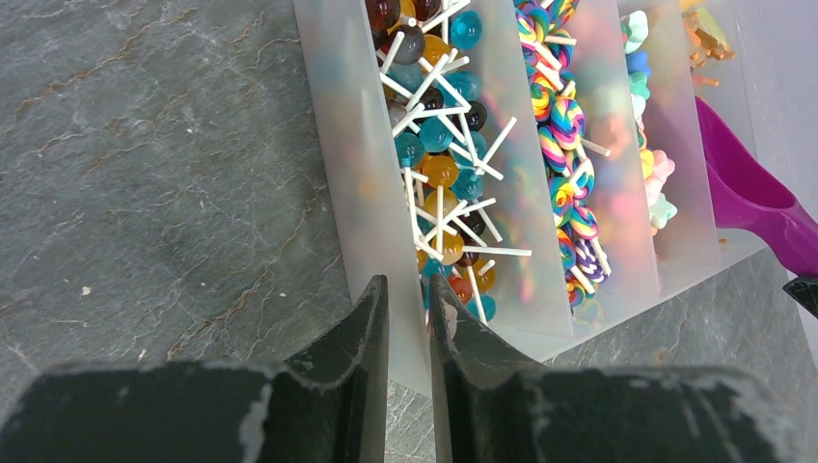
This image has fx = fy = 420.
Question: side-to-side offset of the magenta plastic scoop at column 756, row 206 from fingertips
(in inches) A rough figure will do.
Answer: 8 in to the right.

Question: What distance along the pointing axis separates the jaws from the magenta plastic scoop at column 756, row 206 in inches? A rough figure will do.
Answer: 3 in.

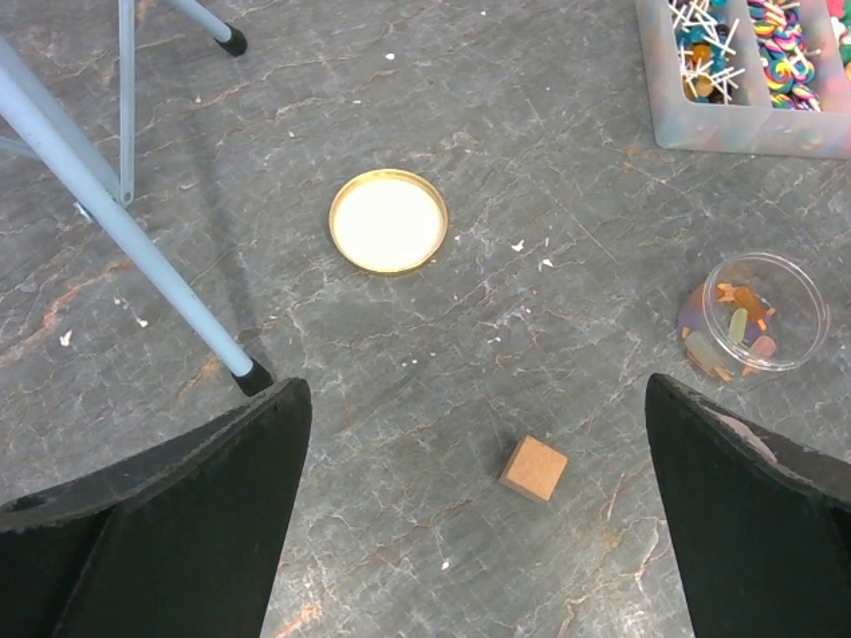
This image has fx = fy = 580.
Question: What distance along the pointing axis separates the jaws from the small wooden cube at column 535, row 464 in inches? A rough figure will do.
Answer: 3 in.

